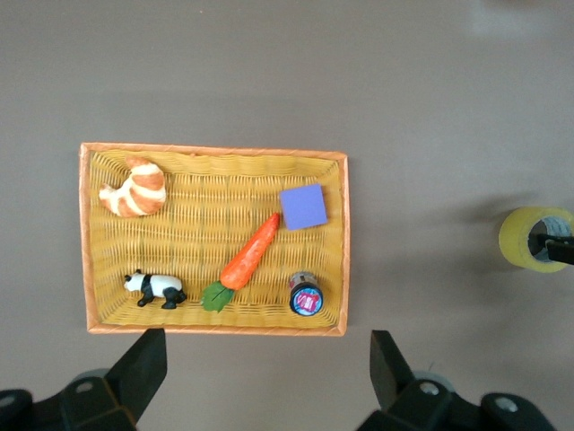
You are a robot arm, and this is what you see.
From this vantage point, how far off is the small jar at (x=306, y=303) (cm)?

about 50.4 centimeters

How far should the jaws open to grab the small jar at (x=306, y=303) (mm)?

about 44 millimeters

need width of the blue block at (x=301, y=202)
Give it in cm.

about 6.3 centimeters

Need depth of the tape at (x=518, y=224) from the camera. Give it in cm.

about 57.7 centimeters

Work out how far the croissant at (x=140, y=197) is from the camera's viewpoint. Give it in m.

about 0.518 meters

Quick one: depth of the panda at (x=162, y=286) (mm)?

about 544 millimeters

